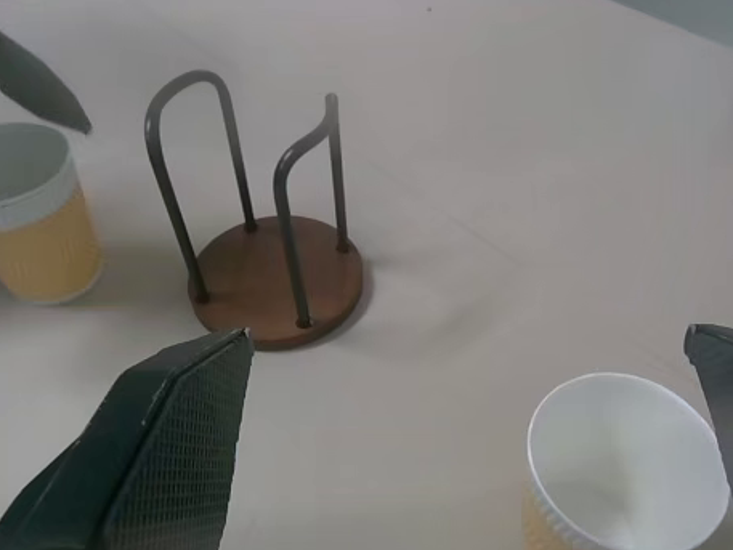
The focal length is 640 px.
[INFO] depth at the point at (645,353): 13.6 inches
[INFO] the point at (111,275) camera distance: 15.6 inches
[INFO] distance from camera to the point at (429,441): 12.3 inches
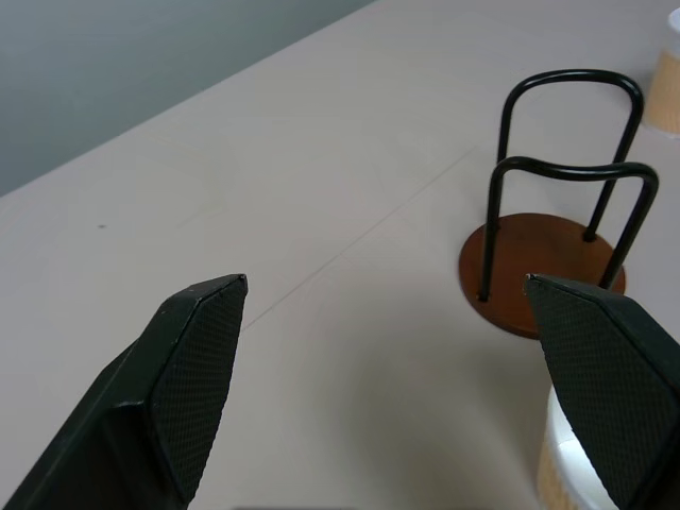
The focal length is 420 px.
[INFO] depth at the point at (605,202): 10.6 inches
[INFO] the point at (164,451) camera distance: 2.4 inches
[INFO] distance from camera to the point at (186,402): 2.7 inches
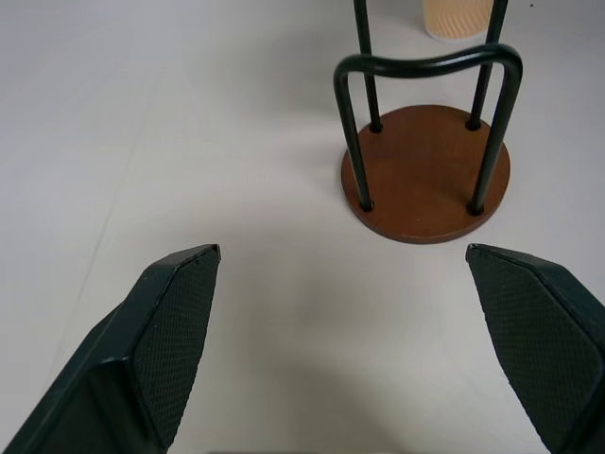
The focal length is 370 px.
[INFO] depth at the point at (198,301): 3.4 inches
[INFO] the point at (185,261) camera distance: 3.2 inches
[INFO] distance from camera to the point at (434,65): 4.8 inches
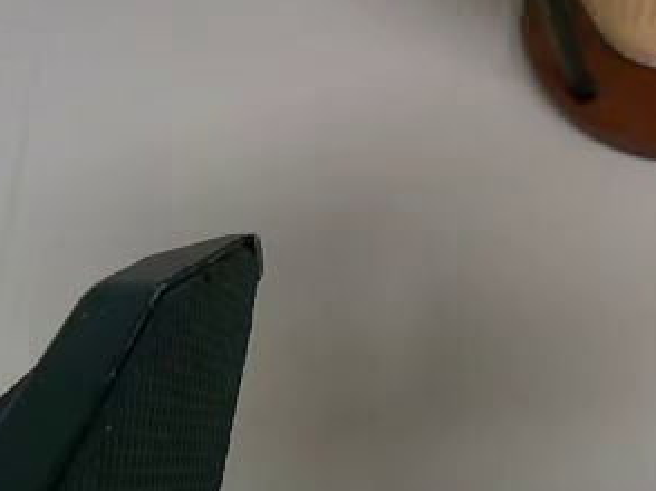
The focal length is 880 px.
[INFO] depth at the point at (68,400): 2.7 inches
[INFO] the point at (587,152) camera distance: 9.5 inches
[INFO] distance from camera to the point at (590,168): 9.4 inches
